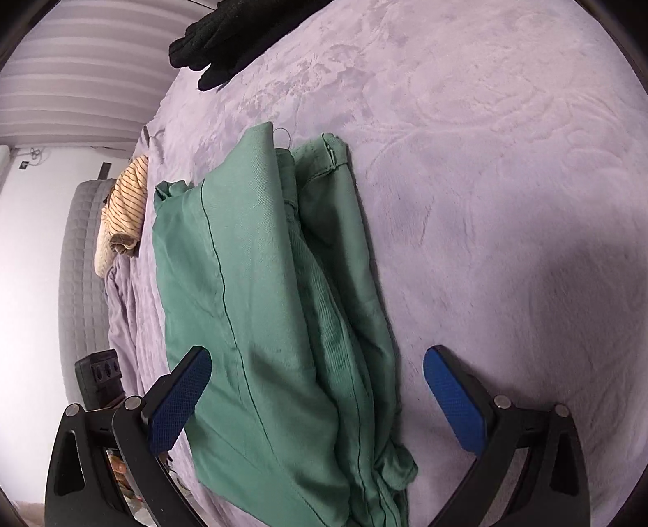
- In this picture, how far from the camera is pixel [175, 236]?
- ~7.3 inches
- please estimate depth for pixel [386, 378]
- ~4.3 inches
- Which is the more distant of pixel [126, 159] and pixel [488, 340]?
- pixel [126, 159]
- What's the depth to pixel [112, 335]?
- ~30.1 inches
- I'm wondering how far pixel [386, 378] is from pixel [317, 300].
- ~2.0 inches
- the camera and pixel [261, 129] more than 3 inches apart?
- yes
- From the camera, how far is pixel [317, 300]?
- ~4.2 inches
